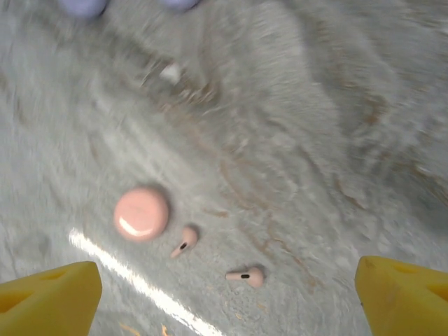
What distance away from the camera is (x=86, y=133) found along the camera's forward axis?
10.99 inches

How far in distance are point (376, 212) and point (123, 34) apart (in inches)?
12.18

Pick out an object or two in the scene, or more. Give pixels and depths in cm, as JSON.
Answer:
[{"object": "pink earbuds", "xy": [186, 240], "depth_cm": 24.1}]

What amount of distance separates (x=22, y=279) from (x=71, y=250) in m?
0.213

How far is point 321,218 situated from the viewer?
0.244 metres

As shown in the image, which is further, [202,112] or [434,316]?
[202,112]

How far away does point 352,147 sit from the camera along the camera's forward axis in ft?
0.821

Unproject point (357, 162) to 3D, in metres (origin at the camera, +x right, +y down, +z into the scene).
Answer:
(0.121, -0.006, 0.248)

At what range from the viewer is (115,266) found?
0.256 meters

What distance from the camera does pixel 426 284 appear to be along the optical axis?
7.0cm

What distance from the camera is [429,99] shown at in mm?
250

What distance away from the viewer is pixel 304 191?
9.80 inches

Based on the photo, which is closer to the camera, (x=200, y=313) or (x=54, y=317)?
(x=54, y=317)

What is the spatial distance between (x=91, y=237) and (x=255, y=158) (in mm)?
174

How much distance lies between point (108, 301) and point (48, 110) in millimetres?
205

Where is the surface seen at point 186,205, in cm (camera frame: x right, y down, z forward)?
(-3.6, 3.5, 25.8)

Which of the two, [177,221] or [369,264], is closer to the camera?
[369,264]

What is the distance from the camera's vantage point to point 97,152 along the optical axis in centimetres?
27.5
